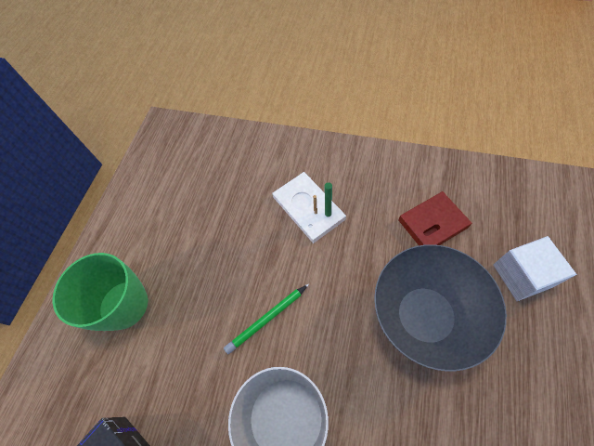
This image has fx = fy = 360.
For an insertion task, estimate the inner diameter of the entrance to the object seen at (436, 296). 0.116 m
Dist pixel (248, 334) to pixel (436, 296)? 0.205 m
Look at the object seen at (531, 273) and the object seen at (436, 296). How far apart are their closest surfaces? 0.038 m
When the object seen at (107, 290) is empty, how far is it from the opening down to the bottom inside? 0.065 m
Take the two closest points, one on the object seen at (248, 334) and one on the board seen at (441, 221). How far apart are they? 0.134 m
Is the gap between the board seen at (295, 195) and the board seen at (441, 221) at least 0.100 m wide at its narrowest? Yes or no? no
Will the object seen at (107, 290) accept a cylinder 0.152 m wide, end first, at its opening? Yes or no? no
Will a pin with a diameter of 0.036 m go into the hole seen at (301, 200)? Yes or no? no
